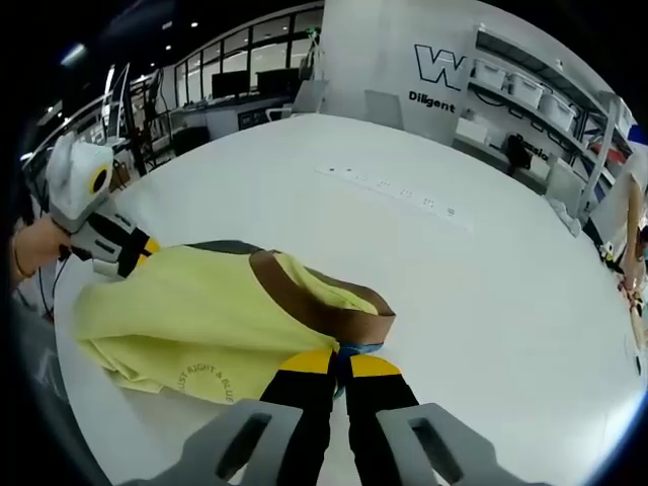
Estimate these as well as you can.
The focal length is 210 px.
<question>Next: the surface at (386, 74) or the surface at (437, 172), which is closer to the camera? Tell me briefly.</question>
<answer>The surface at (437, 172), I think.</answer>
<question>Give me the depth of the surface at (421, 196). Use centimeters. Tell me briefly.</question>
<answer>Depth: 34.4 cm.</answer>
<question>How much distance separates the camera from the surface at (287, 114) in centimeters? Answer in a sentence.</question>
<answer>Its depth is about 181.5 cm.</answer>
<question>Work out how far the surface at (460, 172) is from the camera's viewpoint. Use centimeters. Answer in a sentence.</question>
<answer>The depth is 48.7 cm.</answer>
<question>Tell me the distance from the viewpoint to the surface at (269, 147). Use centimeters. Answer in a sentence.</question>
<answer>It's about 47.4 cm away.</answer>
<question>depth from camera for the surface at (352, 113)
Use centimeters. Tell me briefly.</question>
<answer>Close to 214.3 cm.</answer>
